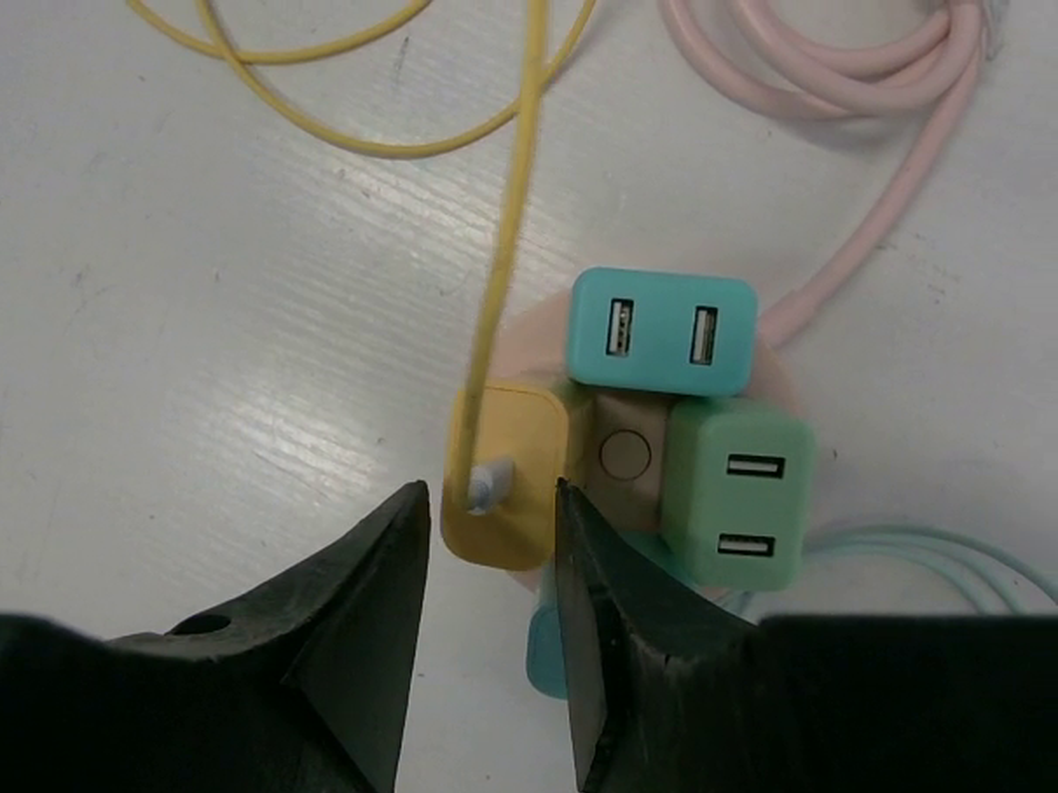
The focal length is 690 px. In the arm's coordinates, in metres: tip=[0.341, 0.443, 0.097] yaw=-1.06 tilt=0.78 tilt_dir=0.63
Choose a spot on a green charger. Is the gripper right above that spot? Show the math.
Green charger: pixel (737, 472)
Where the gripper would land: (488, 500)
Offset right in the image: about 0.054 m
Offset up in the image: about 0.006 m
Image right, in the arm's axes = (cos(yaw), sin(yaw)) = (cos(-1.06), sin(-1.06)) = (0.489, -0.872)
Image up, in the arm's axes = (-sin(yaw), cos(yaw)) = (0.872, 0.489)
Move = offset right * image right + offset up * image up = 0.054 * (0.489, -0.872) + 0.006 * (0.872, 0.489) = (0.032, -0.044) m
Goal = tip + move = (0.341, 0.443) + (0.032, -0.044) = (0.373, 0.399) m
Distance to move = sqrt(0.032^2 + (-0.044)^2) = 0.054 m
Lined up (within 0.02 m)? 0.054 >= 0.02, so no
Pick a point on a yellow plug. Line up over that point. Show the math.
Yellow plug: pixel (536, 423)
Where the gripper would land: (488, 500)
Offset right in the image: about 0.010 m
Offset up in the image: about 0.016 m
Image right, in the arm's axes = (cos(yaw), sin(yaw)) = (cos(-1.06), sin(-1.06)) = (0.489, -0.872)
Image up, in the arm's axes = (-sin(yaw), cos(yaw)) = (0.872, 0.489)
Move = offset right * image right + offset up * image up = 0.010 * (0.489, -0.872) + 0.016 * (0.872, 0.489) = (0.019, -0.001) m
Goal = tip + move = (0.341, 0.443) + (0.019, -0.001) = (0.360, 0.442) m
Distance to move = sqrt(0.019^2 + (-0.001)^2) = 0.019 m
Lined up already (within 0.02 m)? 0.019 < 0.02, so yes
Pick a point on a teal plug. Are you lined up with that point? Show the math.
Teal plug: pixel (660, 332)
Where the gripper would land: (488, 500)
Offset right in the image: about 0.036 m
Offset up in the image: about 0.036 m
Image right, in the arm's axes = (cos(yaw), sin(yaw)) = (cos(-1.06), sin(-1.06)) = (0.489, -0.872)
Image up, in the arm's axes = (-sin(yaw), cos(yaw)) = (0.872, 0.489)
Move = offset right * image right + offset up * image up = 0.036 * (0.489, -0.872) + 0.036 * (0.872, 0.489) = (0.049, -0.014) m
Goal = tip + move = (0.341, 0.443) + (0.049, -0.014) = (0.390, 0.429) m
Distance to move = sqrt(0.049^2 + (-0.014)^2) = 0.051 m
Lined up (within 0.02 m)? 0.051 >= 0.02, so no
